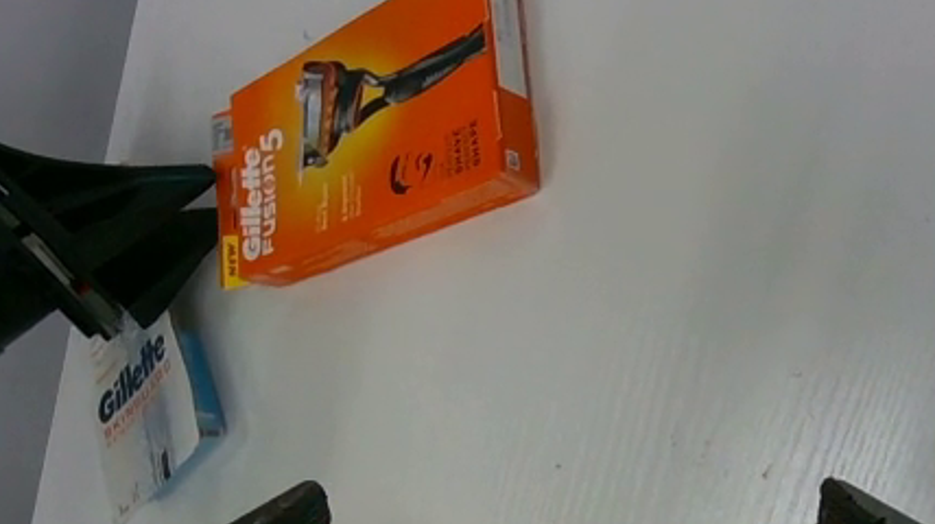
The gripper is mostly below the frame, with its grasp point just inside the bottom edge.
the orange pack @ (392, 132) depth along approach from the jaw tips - 24.3 cm.
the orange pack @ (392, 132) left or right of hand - Left.
